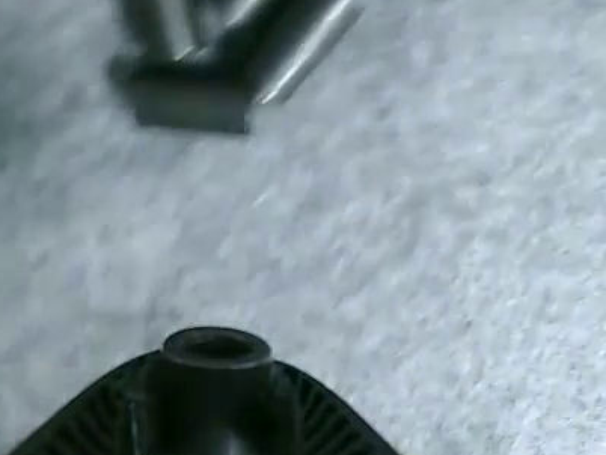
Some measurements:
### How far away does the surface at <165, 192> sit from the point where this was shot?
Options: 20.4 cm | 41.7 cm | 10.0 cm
20.4 cm

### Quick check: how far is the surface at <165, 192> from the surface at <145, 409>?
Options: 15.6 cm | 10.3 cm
10.3 cm

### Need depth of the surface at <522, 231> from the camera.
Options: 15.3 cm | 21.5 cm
21.5 cm

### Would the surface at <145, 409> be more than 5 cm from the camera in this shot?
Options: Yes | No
Yes

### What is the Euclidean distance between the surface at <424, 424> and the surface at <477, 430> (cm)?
1.9 cm

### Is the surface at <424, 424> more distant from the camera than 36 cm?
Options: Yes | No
No

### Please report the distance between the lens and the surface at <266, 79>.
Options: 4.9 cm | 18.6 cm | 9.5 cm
18.6 cm

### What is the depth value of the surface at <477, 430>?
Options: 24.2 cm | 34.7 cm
24.2 cm

